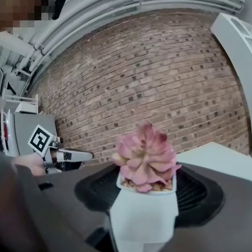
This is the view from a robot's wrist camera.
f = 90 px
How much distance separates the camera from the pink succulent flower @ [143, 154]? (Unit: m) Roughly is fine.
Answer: 0.08
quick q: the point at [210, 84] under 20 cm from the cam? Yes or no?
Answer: No.
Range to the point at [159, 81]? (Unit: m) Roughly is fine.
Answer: 0.65
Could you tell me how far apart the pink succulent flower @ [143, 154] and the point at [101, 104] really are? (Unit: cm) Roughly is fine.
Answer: 83
